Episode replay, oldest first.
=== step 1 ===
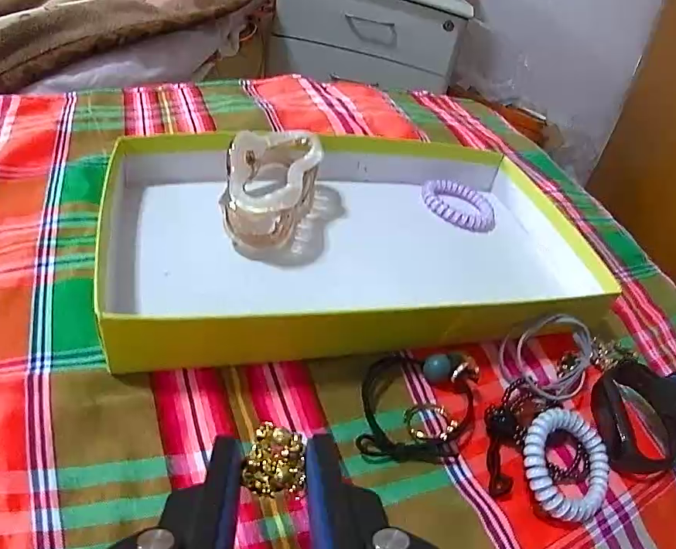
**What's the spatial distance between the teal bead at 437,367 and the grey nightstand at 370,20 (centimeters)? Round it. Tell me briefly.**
88 cm

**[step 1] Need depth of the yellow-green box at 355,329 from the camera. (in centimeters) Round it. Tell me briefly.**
Roughly 20 cm from the viewpoint.

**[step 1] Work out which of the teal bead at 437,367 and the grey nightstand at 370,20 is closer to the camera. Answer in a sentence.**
The teal bead is the nearer one.

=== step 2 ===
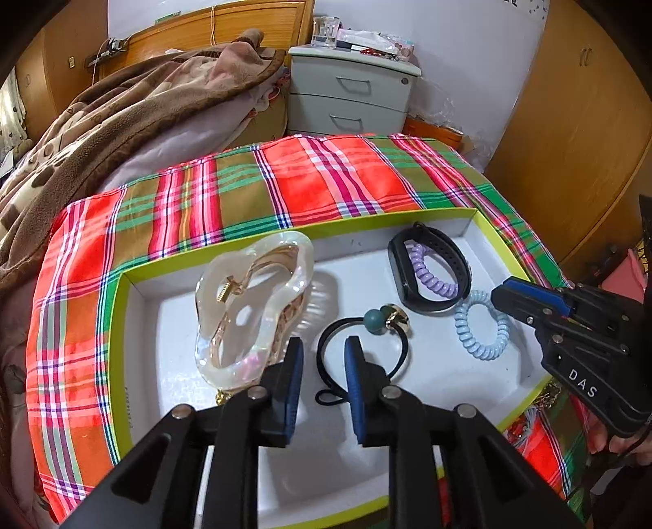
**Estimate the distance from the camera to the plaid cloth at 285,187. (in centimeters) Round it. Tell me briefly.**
Depth: 21 cm.

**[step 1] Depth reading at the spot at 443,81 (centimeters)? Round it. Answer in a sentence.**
That's 94 cm.

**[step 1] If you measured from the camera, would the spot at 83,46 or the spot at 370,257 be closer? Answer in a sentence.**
The spot at 370,257 is the nearer one.

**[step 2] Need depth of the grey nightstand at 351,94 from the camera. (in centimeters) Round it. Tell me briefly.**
62 cm, roughly.

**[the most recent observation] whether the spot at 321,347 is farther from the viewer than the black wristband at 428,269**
No

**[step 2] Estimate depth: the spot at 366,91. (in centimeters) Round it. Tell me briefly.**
Around 61 cm.

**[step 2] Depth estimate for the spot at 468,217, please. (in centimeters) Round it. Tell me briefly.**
About 19 cm.

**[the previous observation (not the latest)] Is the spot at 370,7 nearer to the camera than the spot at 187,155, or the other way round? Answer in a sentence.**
Pretty sure it's the spot at 187,155.

